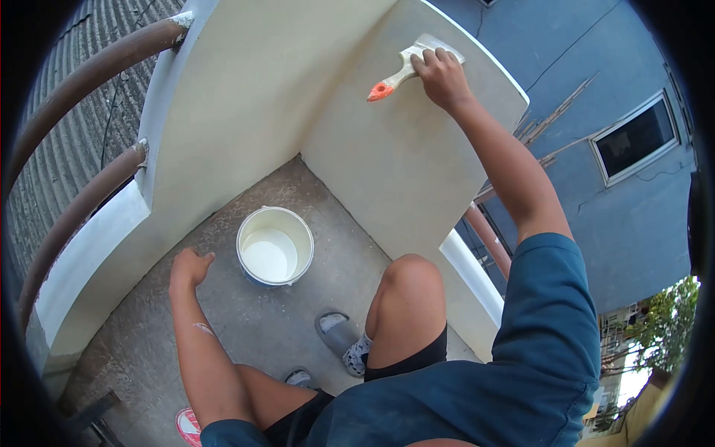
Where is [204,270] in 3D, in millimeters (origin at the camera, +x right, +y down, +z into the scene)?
(-271, 82, 333)

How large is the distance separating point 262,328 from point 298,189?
479 millimetres

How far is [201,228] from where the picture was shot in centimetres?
57.5

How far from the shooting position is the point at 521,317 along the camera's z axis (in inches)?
6.50

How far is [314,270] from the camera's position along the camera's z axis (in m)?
0.712

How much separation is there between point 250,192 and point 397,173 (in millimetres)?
472

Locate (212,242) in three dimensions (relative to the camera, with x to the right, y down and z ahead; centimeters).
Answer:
(-43.2, 5.4, 58.4)

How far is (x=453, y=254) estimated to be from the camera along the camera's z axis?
689mm

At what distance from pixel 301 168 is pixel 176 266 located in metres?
0.603

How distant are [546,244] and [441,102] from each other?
0.880ft

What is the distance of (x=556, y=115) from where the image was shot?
4.578 feet

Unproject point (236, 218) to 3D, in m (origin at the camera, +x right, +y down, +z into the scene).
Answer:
(-0.377, -0.018, 0.645)

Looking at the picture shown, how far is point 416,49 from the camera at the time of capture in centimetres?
33.4

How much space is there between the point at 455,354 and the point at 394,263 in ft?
2.507

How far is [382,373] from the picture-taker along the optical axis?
40.3 cm

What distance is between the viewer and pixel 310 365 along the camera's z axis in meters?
0.593

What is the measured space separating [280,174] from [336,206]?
0.238m

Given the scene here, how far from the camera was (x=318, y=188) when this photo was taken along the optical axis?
2.702 ft
